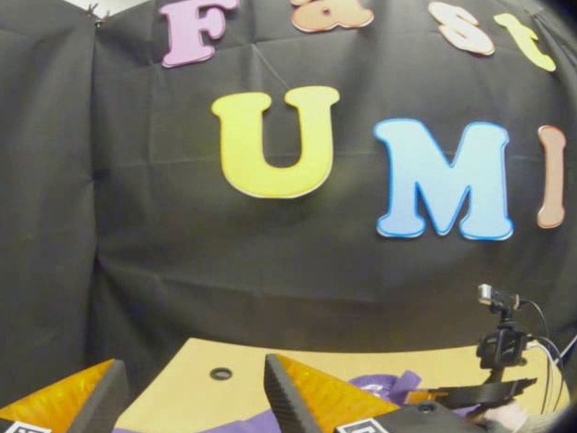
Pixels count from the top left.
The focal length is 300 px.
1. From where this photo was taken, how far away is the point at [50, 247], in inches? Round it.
28 in from the camera.
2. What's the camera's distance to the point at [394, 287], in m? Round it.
It's about 0.76 m away.
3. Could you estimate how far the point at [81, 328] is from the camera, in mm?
826 mm, roughly.
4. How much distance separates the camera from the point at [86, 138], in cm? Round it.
Looks like 89 cm.
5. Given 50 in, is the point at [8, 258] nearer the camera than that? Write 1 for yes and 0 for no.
1
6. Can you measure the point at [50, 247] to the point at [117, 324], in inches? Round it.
17 in or so.
